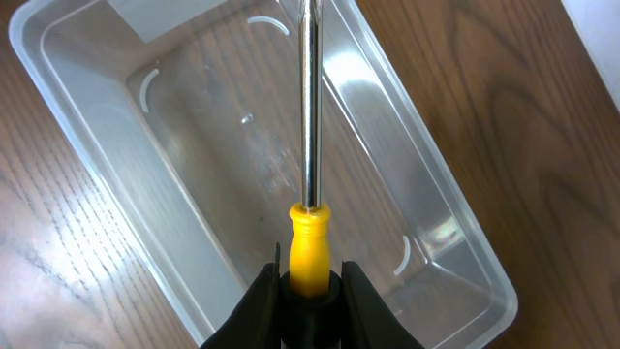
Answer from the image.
greater camera distance (the point at (x=399, y=36), the point at (x=194, y=283)): The point at (x=399, y=36)
greater camera distance (the point at (x=249, y=33), the point at (x=58, y=23)): The point at (x=249, y=33)
the point at (x=249, y=33) ↔ the point at (x=194, y=283) distance: 21.6 cm
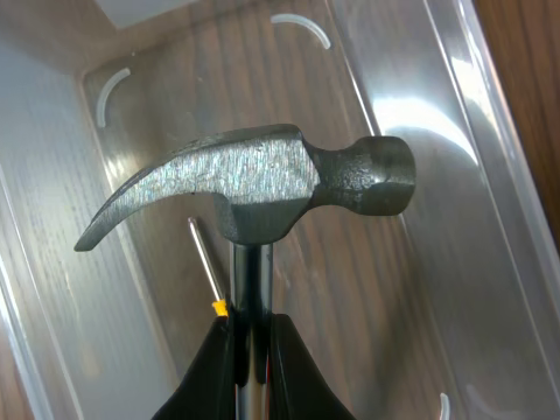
the point at (x=441, y=167) ↔ the point at (x=160, y=357) distance: 20.6 cm
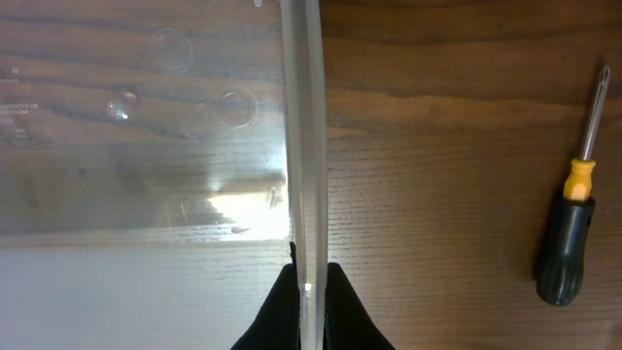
the point at (x=32, y=116) ↔ the point at (x=599, y=137) distance: 31.5 cm
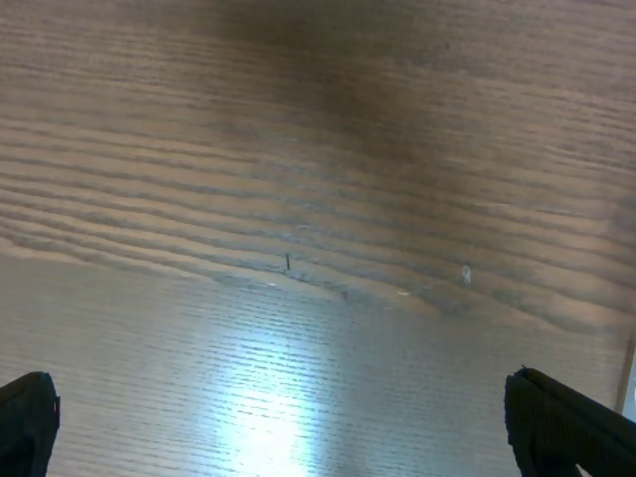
the point at (x=265, y=146) ↔ the point at (x=216, y=456) distance: 20.0 cm
